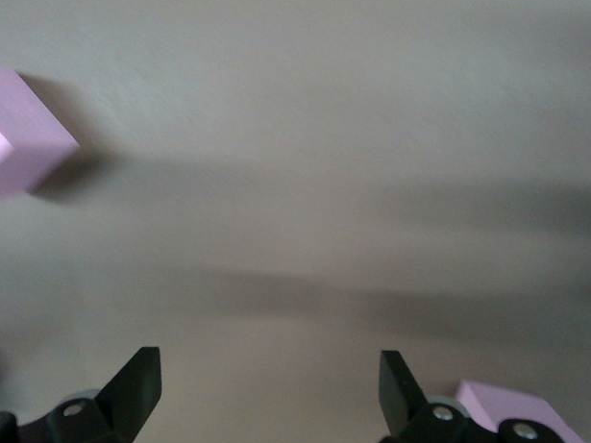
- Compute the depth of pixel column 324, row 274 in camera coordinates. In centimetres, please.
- 26.5 cm
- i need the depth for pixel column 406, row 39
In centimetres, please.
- 23.1 cm
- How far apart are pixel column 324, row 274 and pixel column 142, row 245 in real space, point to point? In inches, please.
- 5.3 in
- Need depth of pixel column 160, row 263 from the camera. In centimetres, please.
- 27.4 cm
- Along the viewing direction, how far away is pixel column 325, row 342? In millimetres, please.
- 275 mm
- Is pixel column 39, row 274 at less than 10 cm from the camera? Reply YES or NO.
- NO
